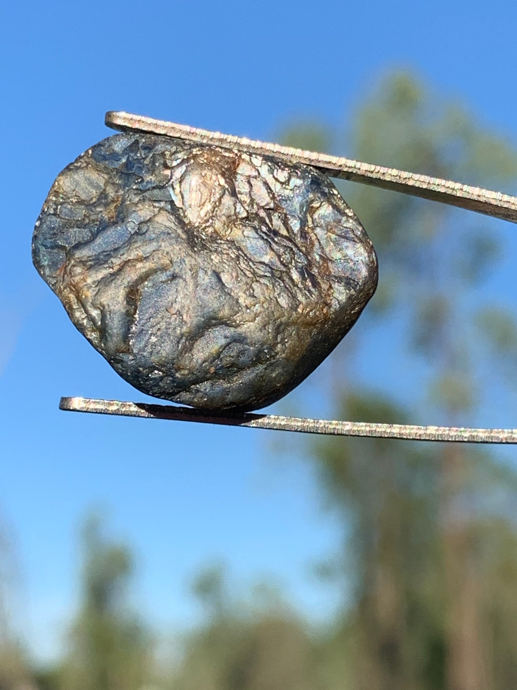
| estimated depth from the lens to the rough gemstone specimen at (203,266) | 62mm |
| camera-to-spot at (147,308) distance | 62mm |
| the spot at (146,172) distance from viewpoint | 64mm |
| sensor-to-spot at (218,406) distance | 64mm |
